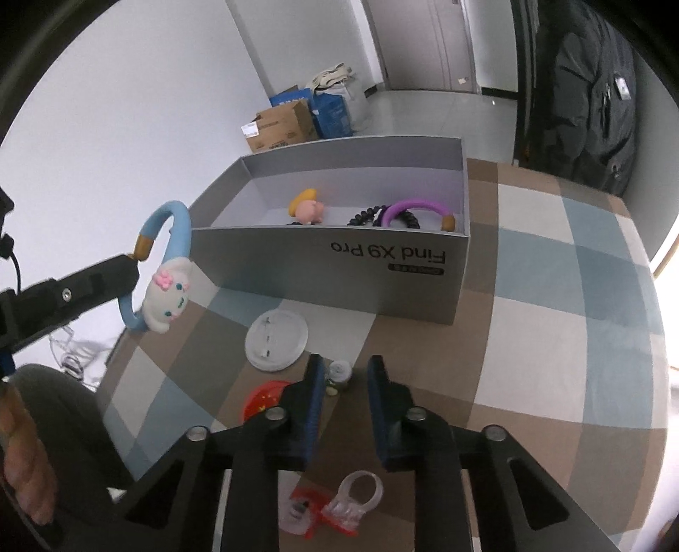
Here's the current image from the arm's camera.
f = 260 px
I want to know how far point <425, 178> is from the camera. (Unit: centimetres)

Approx. 16.1 cm

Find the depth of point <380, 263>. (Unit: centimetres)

Approx. 10.9 cm

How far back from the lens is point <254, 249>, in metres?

Approx. 0.130 m

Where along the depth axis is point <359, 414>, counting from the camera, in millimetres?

Approx. 116 mm

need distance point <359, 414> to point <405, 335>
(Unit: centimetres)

Approx. 4.7 cm

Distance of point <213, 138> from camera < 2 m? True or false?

True

